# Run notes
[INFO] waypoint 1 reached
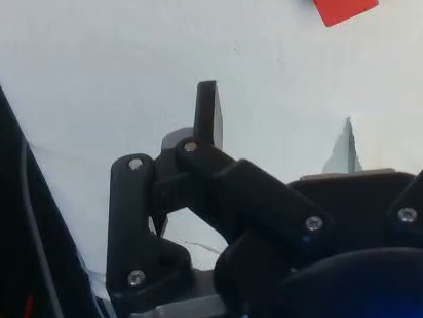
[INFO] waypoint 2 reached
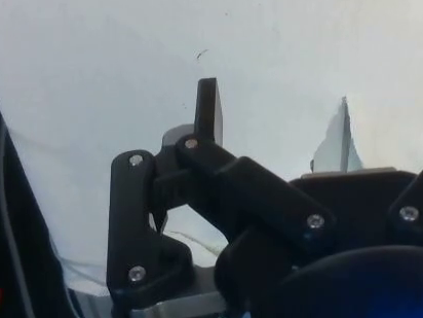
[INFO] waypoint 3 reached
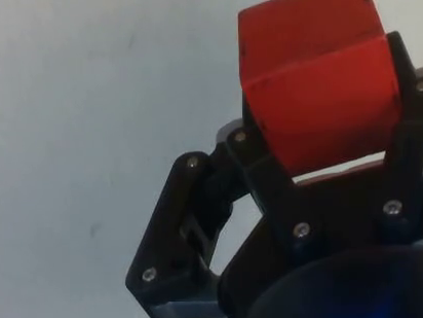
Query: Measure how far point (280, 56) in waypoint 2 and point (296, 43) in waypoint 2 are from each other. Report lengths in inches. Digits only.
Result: 0.8
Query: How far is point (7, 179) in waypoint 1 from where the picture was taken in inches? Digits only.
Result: 58.2
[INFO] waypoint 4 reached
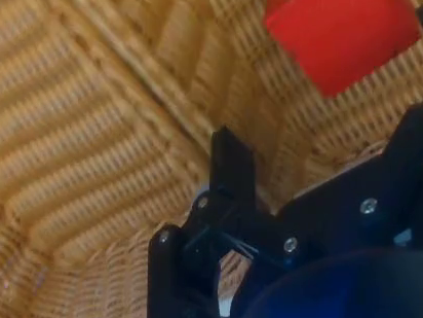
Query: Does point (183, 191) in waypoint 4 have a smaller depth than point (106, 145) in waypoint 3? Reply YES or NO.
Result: YES
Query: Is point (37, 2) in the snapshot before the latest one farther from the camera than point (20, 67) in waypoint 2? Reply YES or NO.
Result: NO
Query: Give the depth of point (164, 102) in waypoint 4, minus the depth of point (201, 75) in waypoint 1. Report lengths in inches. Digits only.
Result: -14.3
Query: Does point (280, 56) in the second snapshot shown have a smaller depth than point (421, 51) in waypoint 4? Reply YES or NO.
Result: NO
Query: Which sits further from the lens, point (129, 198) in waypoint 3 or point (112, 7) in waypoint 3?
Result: point (129, 198) in waypoint 3
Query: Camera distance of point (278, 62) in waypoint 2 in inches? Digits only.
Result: 24.8
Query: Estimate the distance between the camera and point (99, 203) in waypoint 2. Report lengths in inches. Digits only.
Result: 31.8
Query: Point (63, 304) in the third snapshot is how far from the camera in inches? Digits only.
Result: 22.6
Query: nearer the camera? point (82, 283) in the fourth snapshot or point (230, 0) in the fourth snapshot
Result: point (230, 0) in the fourth snapshot
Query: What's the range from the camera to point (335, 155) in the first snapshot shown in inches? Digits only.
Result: 28.9
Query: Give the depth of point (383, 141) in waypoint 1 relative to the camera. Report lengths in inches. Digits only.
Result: 28.0
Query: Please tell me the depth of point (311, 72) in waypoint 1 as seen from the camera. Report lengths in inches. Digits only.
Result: 25.6
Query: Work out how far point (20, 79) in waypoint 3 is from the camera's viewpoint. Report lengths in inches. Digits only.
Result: 17.0
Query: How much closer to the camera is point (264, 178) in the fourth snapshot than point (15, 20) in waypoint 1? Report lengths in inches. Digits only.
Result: 11.9
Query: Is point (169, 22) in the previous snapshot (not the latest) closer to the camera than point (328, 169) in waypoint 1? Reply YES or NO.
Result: YES
